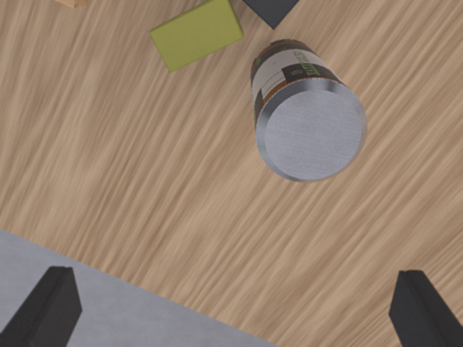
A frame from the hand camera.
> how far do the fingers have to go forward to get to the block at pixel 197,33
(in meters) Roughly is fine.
0.20 m along the approach axis.
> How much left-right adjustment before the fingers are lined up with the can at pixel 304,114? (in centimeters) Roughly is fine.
3 cm right, more or less.
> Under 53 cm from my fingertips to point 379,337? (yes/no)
yes
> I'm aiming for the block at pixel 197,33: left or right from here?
For the block at pixel 197,33, it's left.
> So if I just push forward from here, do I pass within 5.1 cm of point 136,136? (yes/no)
no
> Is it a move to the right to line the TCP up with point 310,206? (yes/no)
yes
